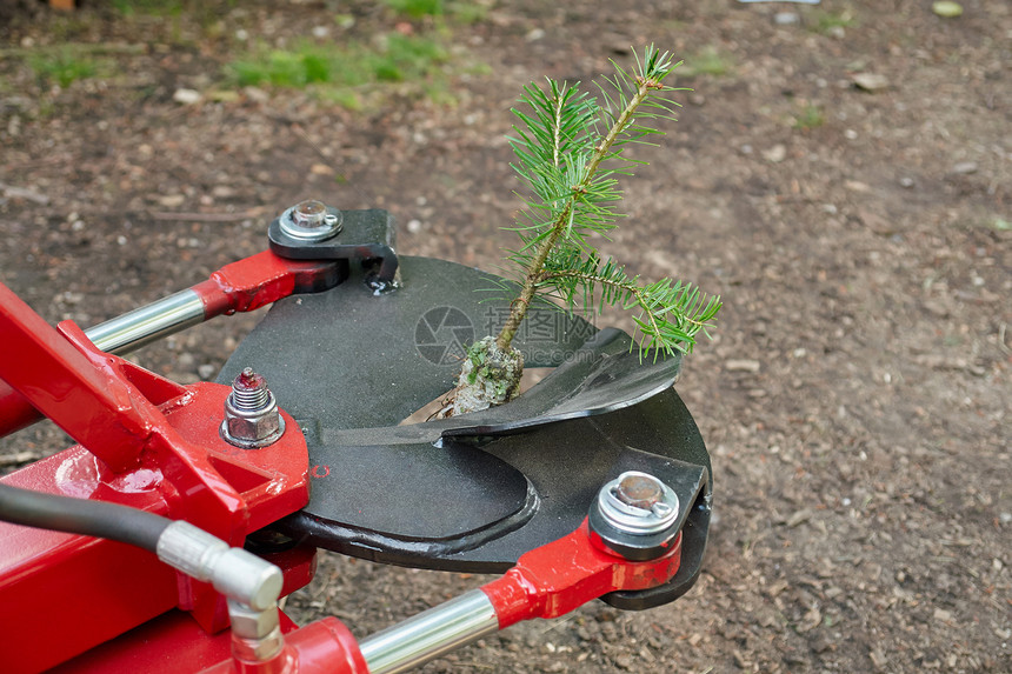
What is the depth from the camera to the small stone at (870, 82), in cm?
361.7
